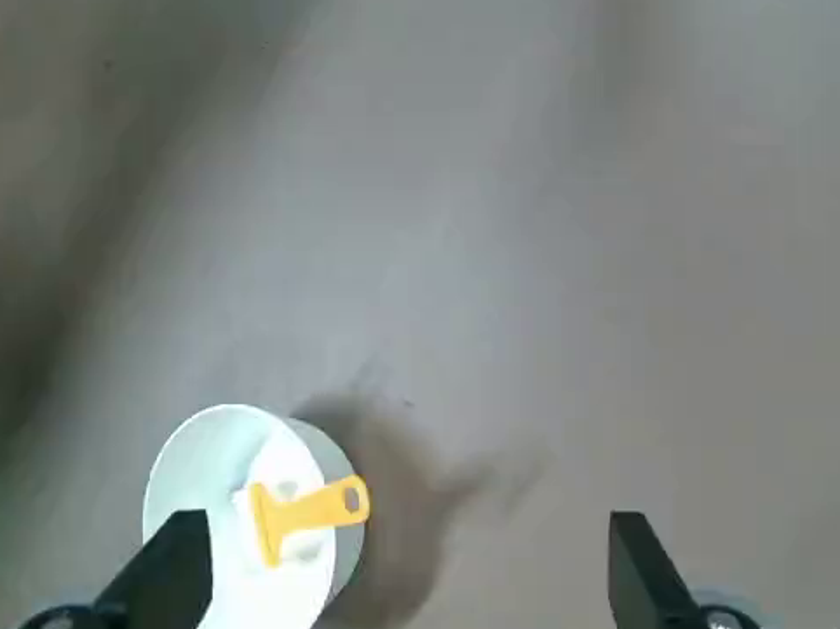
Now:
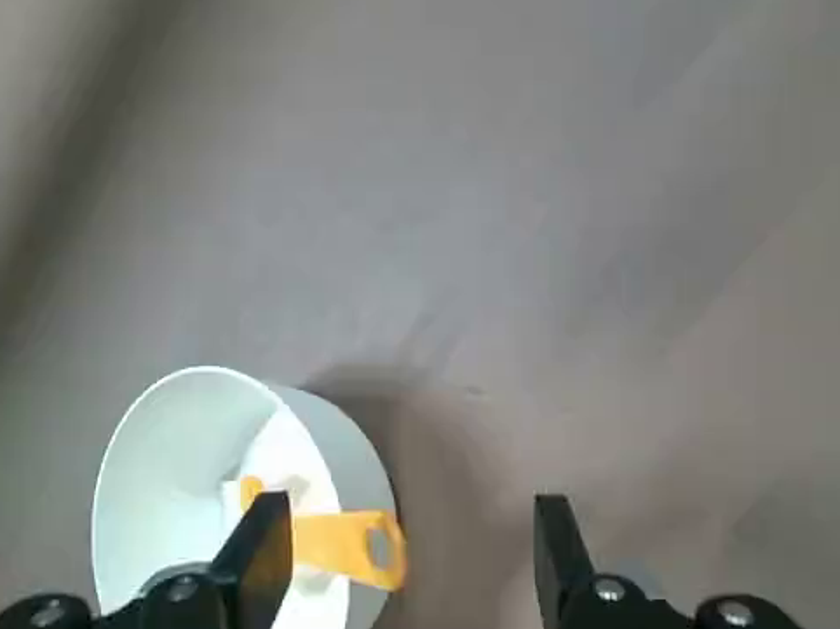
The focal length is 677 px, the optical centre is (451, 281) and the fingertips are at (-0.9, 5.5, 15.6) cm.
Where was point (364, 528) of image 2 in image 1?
[343, 488]
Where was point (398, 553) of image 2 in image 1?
[365, 495]
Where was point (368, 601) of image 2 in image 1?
[348, 547]
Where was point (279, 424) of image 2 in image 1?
[274, 441]
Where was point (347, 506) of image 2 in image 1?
[330, 480]
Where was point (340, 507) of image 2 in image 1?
[325, 483]
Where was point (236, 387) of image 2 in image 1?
[245, 417]
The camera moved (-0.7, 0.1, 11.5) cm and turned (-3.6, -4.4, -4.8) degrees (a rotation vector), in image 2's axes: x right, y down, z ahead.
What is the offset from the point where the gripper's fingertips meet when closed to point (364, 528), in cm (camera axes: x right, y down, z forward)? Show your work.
Same point in image 1: (343, 488)
Lens distortion: small
Without the rotation = (343, 488) rotated by (3.6, 4.4, 4.8) degrees = (382, 433)
Shift in y = 433 − 528 = -95 px
Pixels from centre = 433 − 281 = 152 px
Depth = (focal length × move down − pixels from centre × move ahead) ÷ shift = (677 × 0.1 − 152 × 11.5) ÷ (-95) = (67.7 − 1748) ÷ (-95) = -1680.3 ÷ (-95) = 17.7 cm
Right of the camera = (x − centre x) × depth ÷ focal length = (364 − 451) × 17.7 ÷ 677 = -2.3 cm
Down from the camera = (y − centre y) × depth ÷ focal length = (528 − 281) × 17.7 ÷ 677 = 6.5 cm
From the fingertips = (right, down, depth) − fingertips = (-2.3, 6.5, 17.7) − (-0.9, 5.5, 15.6) = (-1.4, 1.0, 2.1) cm
Is that point where the fingertips would close? no
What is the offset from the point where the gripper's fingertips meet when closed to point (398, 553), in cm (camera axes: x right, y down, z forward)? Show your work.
Same point in image 1: (365, 495)
Lens distortion: small
Without the rotation = (365, 495) rotated by (3.6, 4.4, 4.8) degrees = (403, 442)
Shift in y = 442 − 553 = -111 px
Pixels from centre = 442 − 281 = 161 px
Depth = (focal length × move down − pixels from centre × move ahead) ÷ shift = (677 × 0.1 − 161 × 11.5) ÷ (-111) = (67.7 − 1851.5) ÷ (-111) = -1783.8 ÷ (-111) = 16.1 cm
Right of the camera = (x − centre x) × depth ÷ focal length = (398 − 451) × 16.1 ÷ 677 = -1.3 cm
Down from the camera = (y − centre y) × depth ÷ focal length = (553 − 281) × 16.1 ÷ 677 = 6.5 cm
From the fingertips = (right, down, depth) − fingertips = (-1.3, 6.5, 16.1) − (-0.9, 5.5, 15.6) = (-0.4, 1.0, 0.5) cm
Is that point where the fingertips would close? maybe
